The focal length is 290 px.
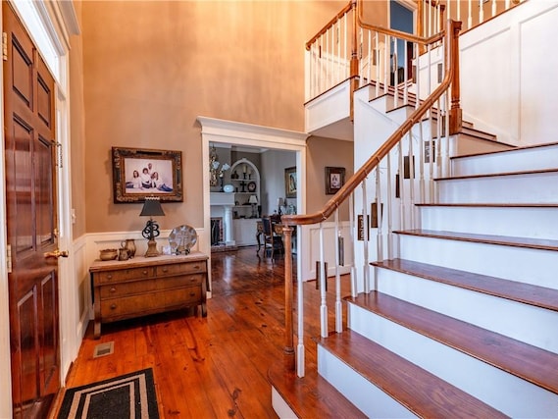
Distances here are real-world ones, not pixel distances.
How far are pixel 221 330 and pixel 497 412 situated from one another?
7.62 feet

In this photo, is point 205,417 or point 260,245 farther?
point 260,245

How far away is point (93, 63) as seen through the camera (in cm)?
316

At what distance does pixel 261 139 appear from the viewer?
161 inches

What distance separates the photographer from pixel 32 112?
1.50 metres

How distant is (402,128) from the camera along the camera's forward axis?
6.87 feet

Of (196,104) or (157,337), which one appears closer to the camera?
(157,337)

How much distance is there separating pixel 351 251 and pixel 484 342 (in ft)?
2.64

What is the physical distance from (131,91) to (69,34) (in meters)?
1.03

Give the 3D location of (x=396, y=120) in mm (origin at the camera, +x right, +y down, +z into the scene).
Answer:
(1181, -894, 2817)

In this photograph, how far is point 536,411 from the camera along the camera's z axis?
976 millimetres

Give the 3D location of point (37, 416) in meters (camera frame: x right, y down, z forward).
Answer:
(-1.23, 1.06, 1.52)

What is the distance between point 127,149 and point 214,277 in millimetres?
2517

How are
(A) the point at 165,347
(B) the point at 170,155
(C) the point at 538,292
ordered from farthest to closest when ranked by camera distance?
(B) the point at 170,155, (A) the point at 165,347, (C) the point at 538,292

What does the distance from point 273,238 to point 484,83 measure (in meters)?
4.38

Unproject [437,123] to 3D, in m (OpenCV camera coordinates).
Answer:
(1.36, -0.74, 2.39)

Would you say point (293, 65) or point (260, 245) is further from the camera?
point (260, 245)

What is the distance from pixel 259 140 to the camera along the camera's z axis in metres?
4.08

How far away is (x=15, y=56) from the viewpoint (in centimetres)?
128

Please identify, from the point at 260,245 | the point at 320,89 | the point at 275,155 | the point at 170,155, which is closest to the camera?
the point at 170,155

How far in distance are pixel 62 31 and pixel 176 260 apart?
6.88 feet

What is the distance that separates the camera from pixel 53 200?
191 cm

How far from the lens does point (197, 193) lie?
3690 mm
